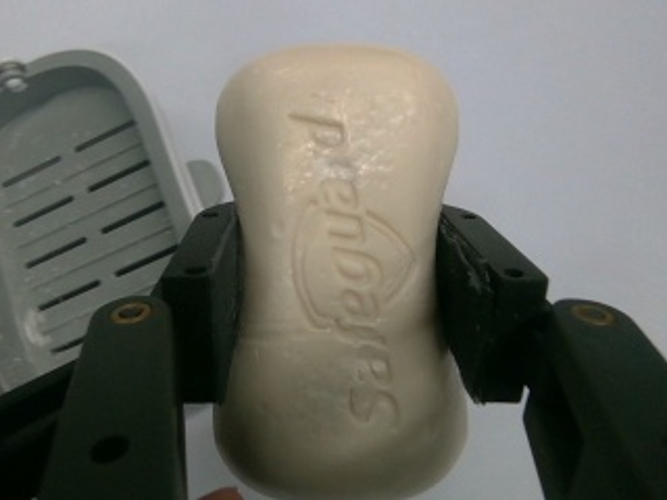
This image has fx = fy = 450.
depth to the grey soap box at (21, 230)	150 mm
the point at (23, 457) distance from lens	60 mm
depth at the point at (601, 348)	67 mm
